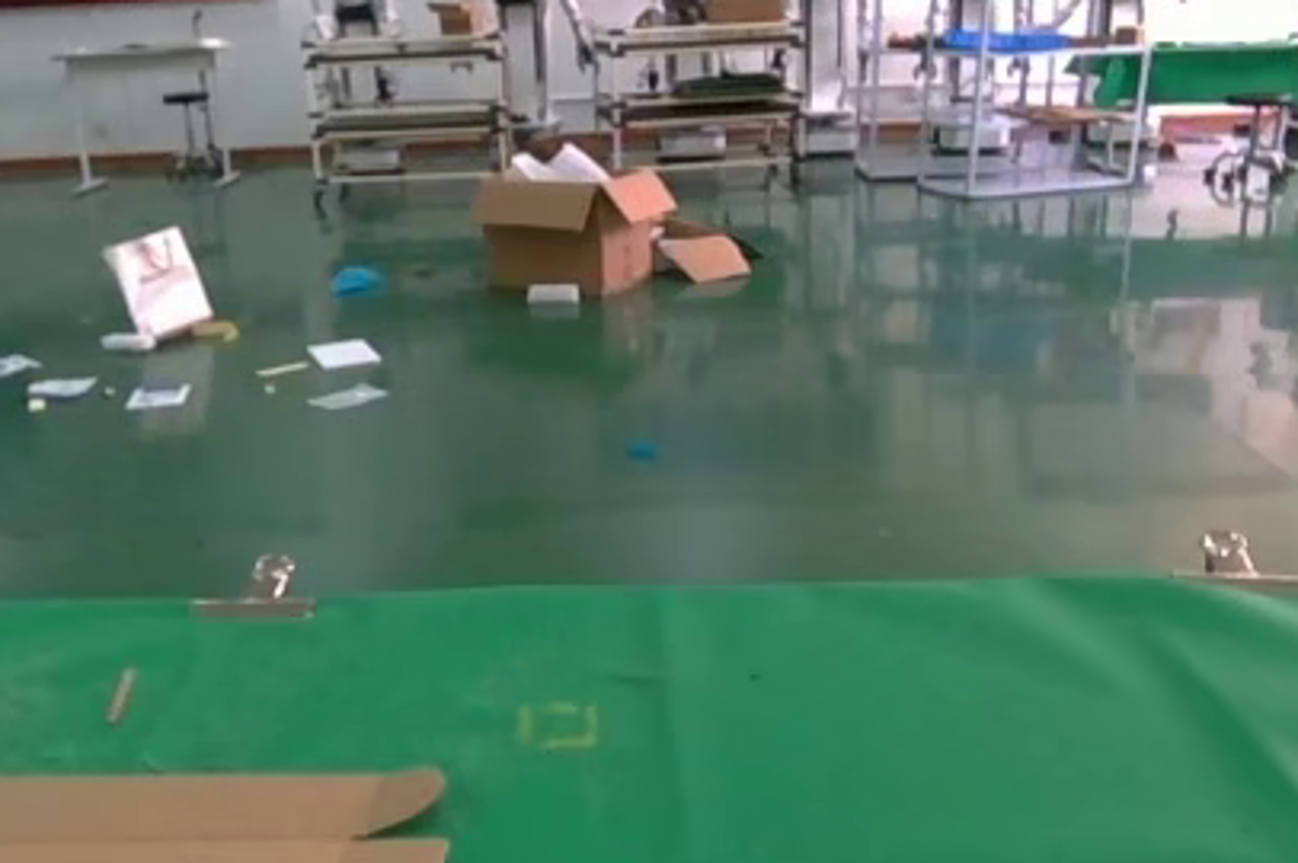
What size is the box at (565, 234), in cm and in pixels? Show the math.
Actual size ~ 56.3 cm
Endpoints: (487, 236), (650, 232)
Size in pixels = sqrt((650 - 487)**2 + (236 - 232)**2) = 163 px
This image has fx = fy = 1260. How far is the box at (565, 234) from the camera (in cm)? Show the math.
Distance = focal length * actual size / size in pixels = 1260 * 56.3 / 163 = 435.2 cm
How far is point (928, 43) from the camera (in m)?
6.317
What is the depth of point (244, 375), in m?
3.770
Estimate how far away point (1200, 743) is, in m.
0.588
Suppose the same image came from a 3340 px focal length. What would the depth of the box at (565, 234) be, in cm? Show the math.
Distance = focal length * actual size / size in pixels = 3340 * 56.3 / 163 = 1153.6 cm
